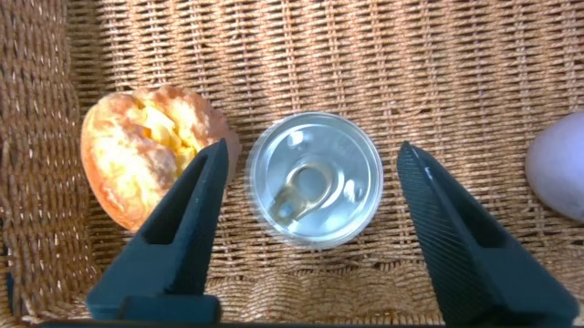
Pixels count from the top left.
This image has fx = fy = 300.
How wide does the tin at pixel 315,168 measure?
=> Approximately 69 millimetres.
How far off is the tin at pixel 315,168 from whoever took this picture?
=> Approximately 152 millimetres.
